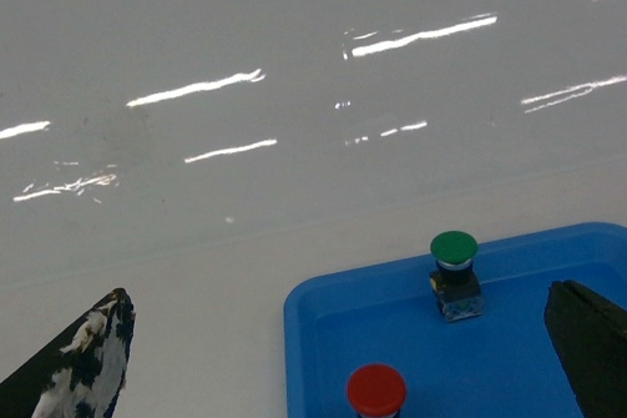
In the gripper's frame, the red button sits relative to its pointing line, up or down, at 204 millimetres down.
The forward offset of the red button from the gripper's fingertips along the approach axis is 118 millimetres.
To center on the red button, the arm must translate right.
